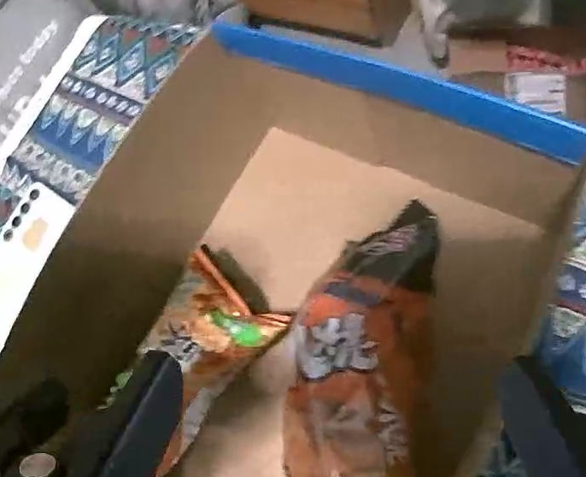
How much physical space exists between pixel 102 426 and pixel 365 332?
0.502 ft

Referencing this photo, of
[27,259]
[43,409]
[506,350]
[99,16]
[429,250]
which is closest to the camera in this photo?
[43,409]

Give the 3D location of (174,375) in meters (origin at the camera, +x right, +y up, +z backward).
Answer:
(-0.026, -0.030, -0.110)

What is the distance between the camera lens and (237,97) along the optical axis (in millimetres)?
337

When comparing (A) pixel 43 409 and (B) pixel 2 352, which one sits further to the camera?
(B) pixel 2 352

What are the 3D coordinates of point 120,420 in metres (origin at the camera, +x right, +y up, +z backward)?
(-0.033, -0.034, -0.091)

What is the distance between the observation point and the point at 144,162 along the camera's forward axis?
0.295m

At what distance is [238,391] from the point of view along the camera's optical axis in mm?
317

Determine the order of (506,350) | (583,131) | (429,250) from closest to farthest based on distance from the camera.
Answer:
1. (583,131)
2. (429,250)
3. (506,350)

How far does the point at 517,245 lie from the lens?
0.294m

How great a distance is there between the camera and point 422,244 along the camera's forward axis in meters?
0.233

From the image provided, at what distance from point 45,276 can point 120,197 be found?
0.062 metres

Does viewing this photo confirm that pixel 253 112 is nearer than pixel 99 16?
Yes

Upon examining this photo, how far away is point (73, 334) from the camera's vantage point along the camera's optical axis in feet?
0.956

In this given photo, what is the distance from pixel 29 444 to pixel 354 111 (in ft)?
0.781

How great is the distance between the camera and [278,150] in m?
0.374

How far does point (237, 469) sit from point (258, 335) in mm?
92

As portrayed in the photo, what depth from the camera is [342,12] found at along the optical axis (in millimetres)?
776

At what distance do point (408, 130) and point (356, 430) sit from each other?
159mm

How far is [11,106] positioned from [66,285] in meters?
0.311

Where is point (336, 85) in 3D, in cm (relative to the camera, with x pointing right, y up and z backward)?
(2.3, 8.3, -27.6)

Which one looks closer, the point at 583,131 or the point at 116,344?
the point at 583,131

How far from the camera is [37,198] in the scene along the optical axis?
1.429ft
